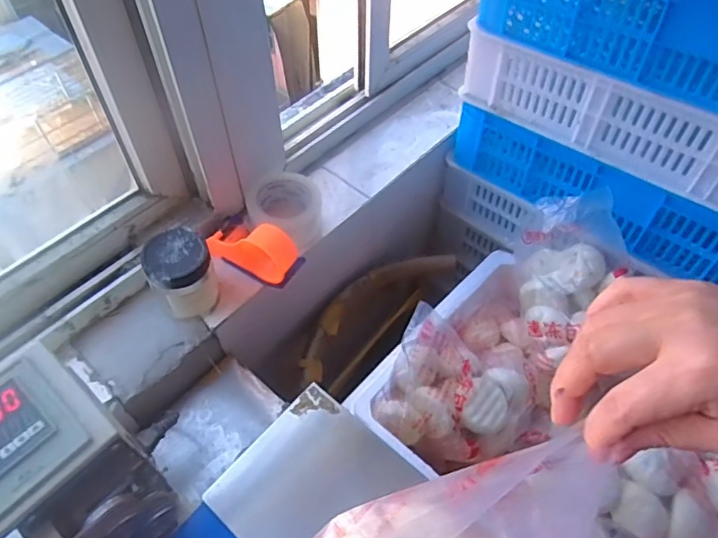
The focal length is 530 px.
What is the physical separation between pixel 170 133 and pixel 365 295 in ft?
1.49

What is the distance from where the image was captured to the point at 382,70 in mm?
958

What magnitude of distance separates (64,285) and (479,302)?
63.8cm

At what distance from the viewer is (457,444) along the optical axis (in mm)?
790

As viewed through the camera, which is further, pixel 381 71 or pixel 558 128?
pixel 381 71

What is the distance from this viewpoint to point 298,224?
830 millimetres

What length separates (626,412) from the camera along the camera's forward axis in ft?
0.86

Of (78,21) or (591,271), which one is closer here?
(78,21)

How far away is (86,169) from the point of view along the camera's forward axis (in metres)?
0.68

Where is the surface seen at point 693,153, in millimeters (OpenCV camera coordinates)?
(424, -147, 700)

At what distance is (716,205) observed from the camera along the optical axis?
2.356ft

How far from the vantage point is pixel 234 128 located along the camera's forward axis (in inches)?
28.77

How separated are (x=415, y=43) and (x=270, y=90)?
0.38 m

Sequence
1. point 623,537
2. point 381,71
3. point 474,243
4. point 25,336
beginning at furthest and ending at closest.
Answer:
1. point 474,243
2. point 381,71
3. point 623,537
4. point 25,336

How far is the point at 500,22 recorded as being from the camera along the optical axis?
765mm

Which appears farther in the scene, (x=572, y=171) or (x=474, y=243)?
(x=474, y=243)

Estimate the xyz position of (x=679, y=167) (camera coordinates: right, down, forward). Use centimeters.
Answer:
(42.1, -13.4, 72.5)

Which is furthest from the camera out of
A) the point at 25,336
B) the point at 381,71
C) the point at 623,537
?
the point at 381,71

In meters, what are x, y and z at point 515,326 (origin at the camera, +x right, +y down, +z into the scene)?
(0.259, 0.095, 0.903)

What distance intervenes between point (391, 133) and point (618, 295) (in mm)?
721

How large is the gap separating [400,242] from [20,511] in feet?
2.71

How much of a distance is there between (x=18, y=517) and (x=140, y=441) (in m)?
0.21

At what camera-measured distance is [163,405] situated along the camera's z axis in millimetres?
718
